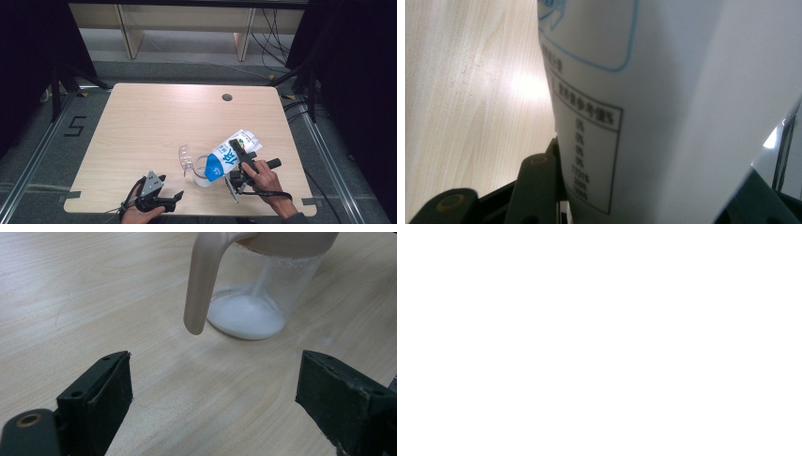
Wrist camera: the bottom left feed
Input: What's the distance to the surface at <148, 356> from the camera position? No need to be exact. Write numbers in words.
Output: seventeen centimetres
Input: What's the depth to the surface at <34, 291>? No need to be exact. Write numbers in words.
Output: twenty centimetres
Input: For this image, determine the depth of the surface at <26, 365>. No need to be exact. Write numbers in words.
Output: fifteen centimetres
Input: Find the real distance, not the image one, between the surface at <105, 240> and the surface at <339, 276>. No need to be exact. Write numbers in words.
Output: twenty-nine centimetres
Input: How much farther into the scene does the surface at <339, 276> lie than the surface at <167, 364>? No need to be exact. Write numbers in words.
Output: eleven centimetres
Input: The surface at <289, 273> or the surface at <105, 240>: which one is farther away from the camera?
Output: the surface at <105, 240>
